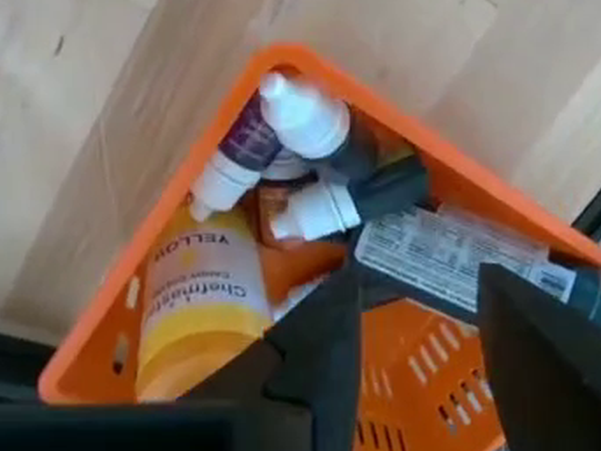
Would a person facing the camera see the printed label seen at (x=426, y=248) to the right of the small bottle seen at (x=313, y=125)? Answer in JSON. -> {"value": "no"}
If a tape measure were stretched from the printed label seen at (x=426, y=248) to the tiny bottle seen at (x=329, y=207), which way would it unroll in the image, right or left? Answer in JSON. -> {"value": "left"}
